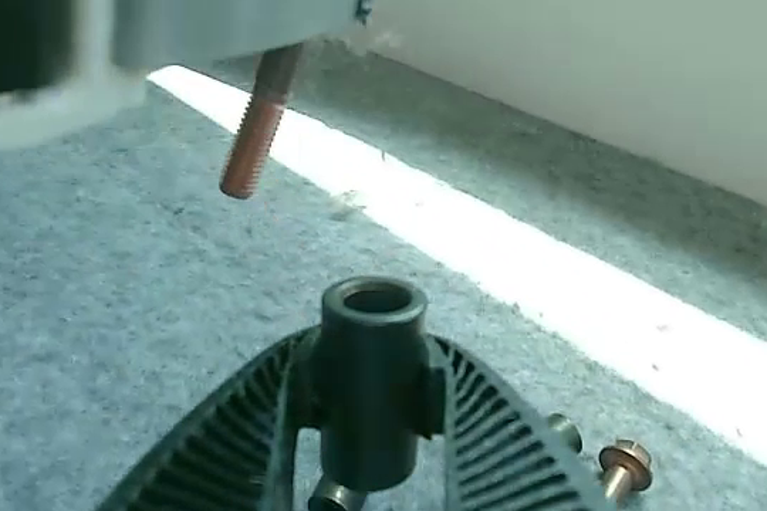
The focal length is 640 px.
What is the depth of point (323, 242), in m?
0.361
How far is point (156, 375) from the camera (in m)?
0.273
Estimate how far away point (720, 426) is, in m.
0.277
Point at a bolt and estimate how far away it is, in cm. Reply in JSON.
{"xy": [624, 459], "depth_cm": 24.3}
